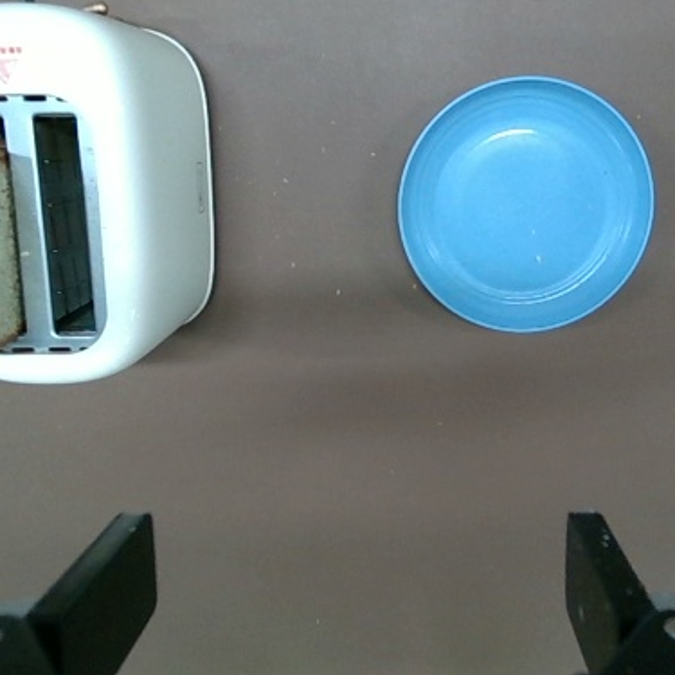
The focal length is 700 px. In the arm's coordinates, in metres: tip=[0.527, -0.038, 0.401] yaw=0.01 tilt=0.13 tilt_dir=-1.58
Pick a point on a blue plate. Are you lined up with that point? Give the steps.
Blue plate: at (526, 202)
Spot straight below the gripper: (395, 231)
Gap right in the image ~ 0.104 m
Gap up in the image ~ 0.022 m
Image right, in the arm's axes = (cos(yaw), sin(yaw)) = (cos(0.01), sin(0.01)) = (1.000, 0.010)
Image up, in the arm's axes = (-sin(yaw), cos(yaw)) = (-0.010, 1.000)
Move = gap right * image right + gap up * image up = 0.104 * (1.000, 0.010) + 0.022 * (-0.010, 1.000) = (0.104, 0.023) m
Goal = tip + move = (0.527, -0.038) + (0.104, 0.023) = (0.631, -0.015) m
Length of the move = sqrt(0.104**2 + 0.023**2) = 0.107 m
Lined up (within 0.02 m)? 0.107 >= 0.02, so no
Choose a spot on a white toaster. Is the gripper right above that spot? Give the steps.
White toaster: at (150, 164)
Spot straight below the gripper: (395, 231)
Gap right in the image ~ -0.142 m
Gap up in the image ~ 0.066 m
Image right, in the arm's axes = (cos(yaw), sin(yaw)) = (cos(0.01), sin(0.01)) = (1.000, 0.010)
Image up, in the arm's axes = (-sin(yaw), cos(yaw)) = (-0.010, 1.000)
Move = gap right * image right + gap up * image up = -0.142 * (1.000, 0.010) + 0.066 * (-0.010, 1.000) = (-0.143, 0.065) m
Goal = tip + move = (0.527, -0.038) + (-0.143, 0.065) = (0.384, 0.027) m
Length of the move = sqrt((-0.143)**2 + 0.065**2) = 0.157 m
Lined up (within 0.02 m)? 0.157 >= 0.02, so no
